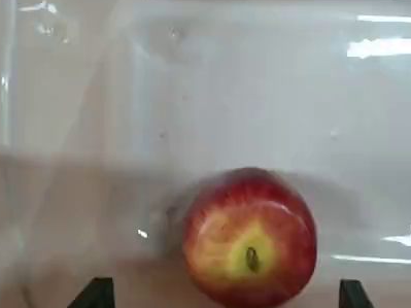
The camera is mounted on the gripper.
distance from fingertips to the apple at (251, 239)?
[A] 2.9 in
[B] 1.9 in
[B] 1.9 in

